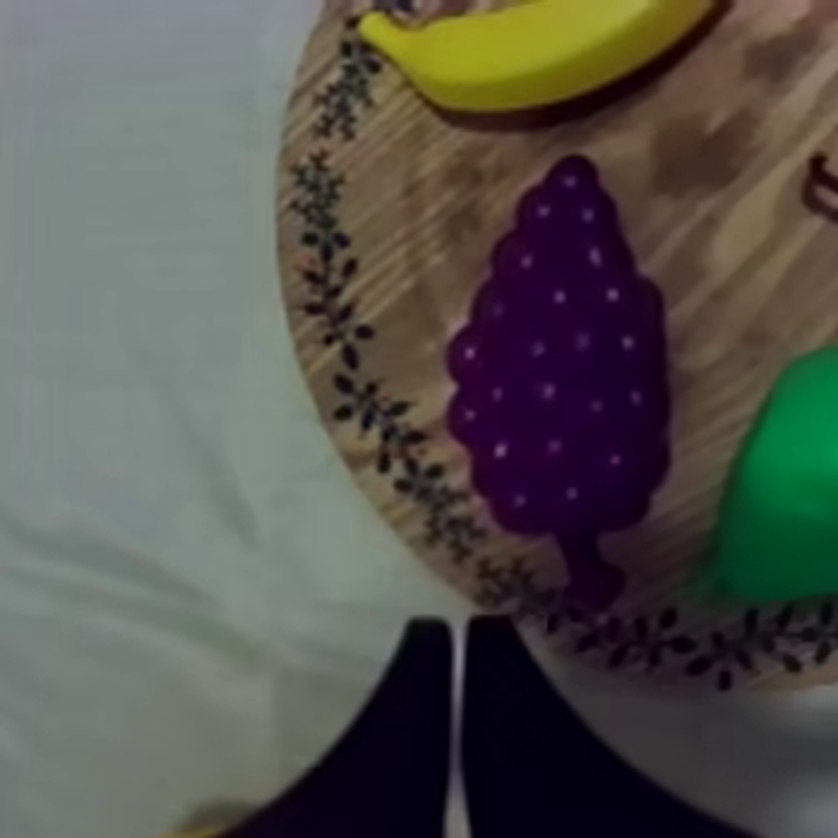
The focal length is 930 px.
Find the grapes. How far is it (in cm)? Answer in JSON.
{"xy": [565, 373], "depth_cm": 26.6}
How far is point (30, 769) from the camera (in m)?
0.465
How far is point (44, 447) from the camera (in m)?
0.428
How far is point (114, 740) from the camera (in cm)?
43.2
